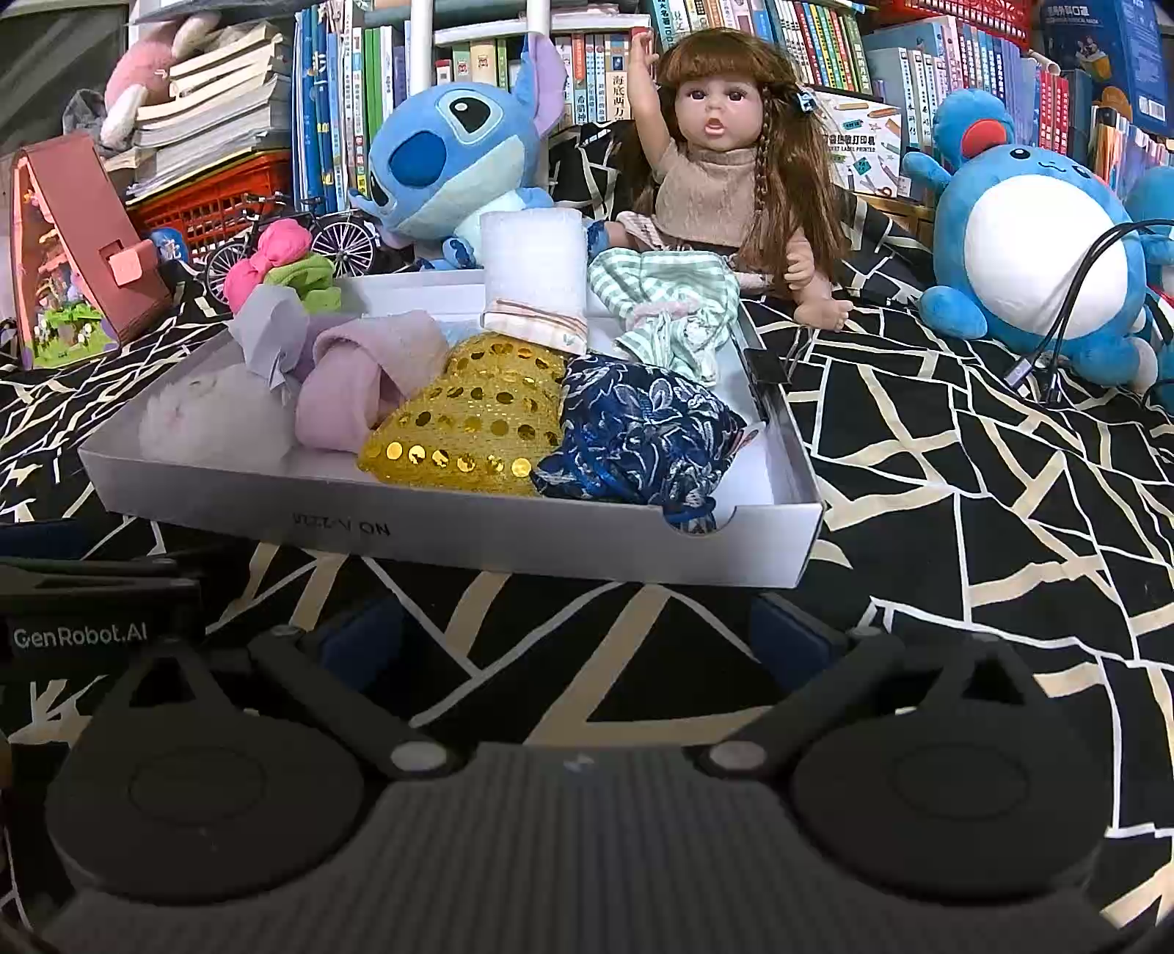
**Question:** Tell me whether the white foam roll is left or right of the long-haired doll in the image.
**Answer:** left

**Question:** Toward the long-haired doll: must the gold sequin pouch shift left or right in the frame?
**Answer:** right

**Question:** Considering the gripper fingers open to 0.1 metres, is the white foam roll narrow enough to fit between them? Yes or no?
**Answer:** yes

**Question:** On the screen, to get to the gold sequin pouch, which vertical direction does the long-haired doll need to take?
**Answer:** down

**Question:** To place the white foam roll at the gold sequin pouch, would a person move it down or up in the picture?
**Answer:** down

